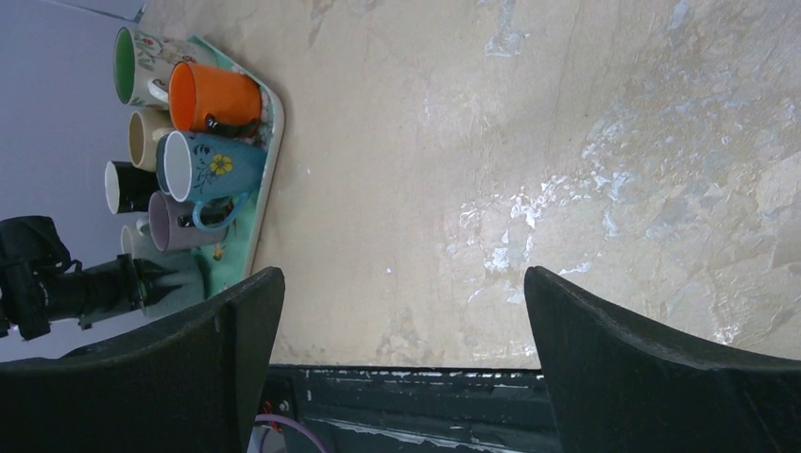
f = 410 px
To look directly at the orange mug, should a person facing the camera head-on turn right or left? Right
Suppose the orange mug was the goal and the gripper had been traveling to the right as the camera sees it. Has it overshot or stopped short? Overshot
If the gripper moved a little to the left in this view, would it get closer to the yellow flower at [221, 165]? Yes
